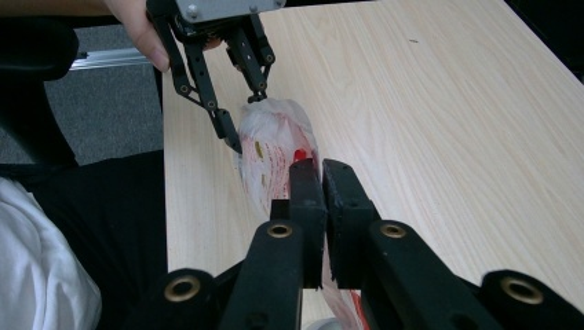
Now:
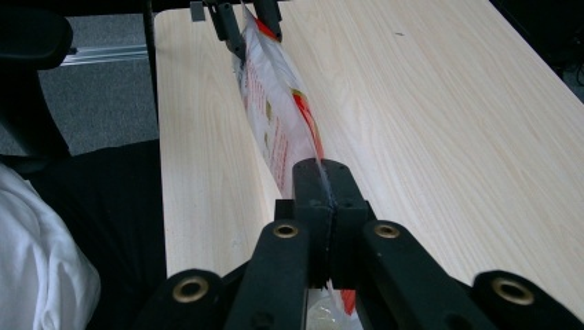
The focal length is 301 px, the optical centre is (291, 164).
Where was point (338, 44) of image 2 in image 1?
[349, 52]
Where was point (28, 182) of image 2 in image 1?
[31, 194]
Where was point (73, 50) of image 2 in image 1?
[84, 54]
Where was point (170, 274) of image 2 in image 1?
hidden
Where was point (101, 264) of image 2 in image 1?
[103, 281]
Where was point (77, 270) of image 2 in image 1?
[77, 290]
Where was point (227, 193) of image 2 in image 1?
[233, 210]
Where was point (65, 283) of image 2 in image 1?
[63, 305]
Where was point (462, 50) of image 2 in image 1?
[480, 58]
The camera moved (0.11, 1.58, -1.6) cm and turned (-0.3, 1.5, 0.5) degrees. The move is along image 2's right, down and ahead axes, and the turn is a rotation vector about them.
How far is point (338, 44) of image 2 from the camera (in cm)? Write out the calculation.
In image 1: (349, 52)
Lens distortion: small
Corrected for the turn = (349, 52) rotated by (0.3, -1.5, -0.5) degrees = (340, 50)
Parallax in y = 50 - 44 = 6 px, too small to triangulate
Estimated depth ~ 46.3 cm
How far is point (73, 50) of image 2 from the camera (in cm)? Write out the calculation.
In image 1: (84, 54)
Lens distortion: small
Corrected for the turn = (84, 54) rotated by (0.3, -1.5, -0.5) degrees = (71, 52)
Parallax in x = 71 - 73 = -2 px, too small to triangulate
Estimated depth ~ 120.6 cm
